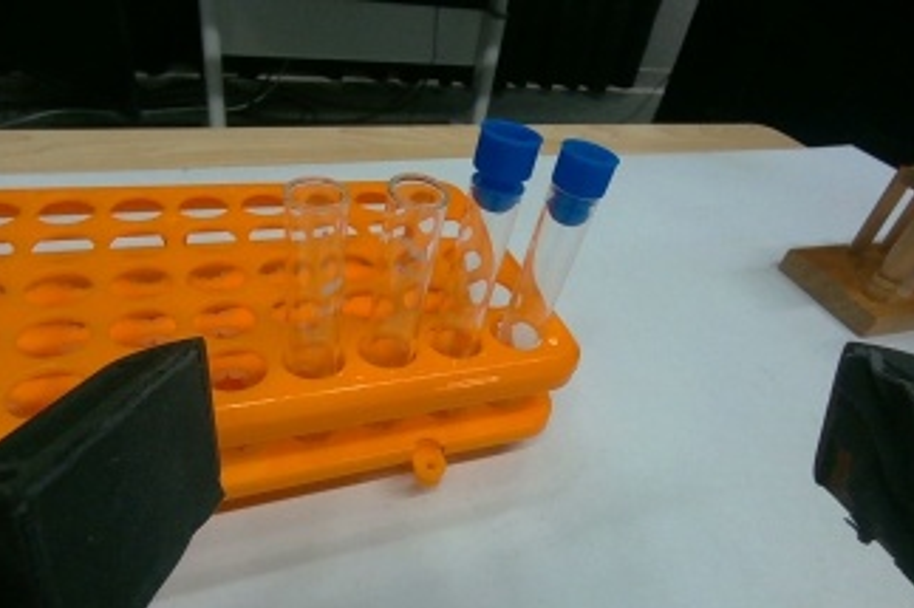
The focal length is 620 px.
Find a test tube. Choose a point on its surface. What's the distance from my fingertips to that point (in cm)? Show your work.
Where the fingertips would meet: at (510, 381), depth ≈ 11.4 cm
Test tube: at (584, 165), depth ≈ 16.2 cm
Ahead = object depth - fingertip depth = 16.2 - 11.4 = 4.8 cm
Right of the fingertips ≈ 2.4 cm
Down from the fingertips ≈ -5.4 cm
Total distance = sqrt(ahead^2 + right^2 + down^2) = sqrt(4.8^2 + 2.4^2 + (-5.4)^2) = 7.6 cm
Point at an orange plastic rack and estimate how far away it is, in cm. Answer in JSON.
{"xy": [24, 284], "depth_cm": 18.4}
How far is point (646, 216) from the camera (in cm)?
40.1
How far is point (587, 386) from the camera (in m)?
0.266
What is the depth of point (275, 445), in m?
0.183
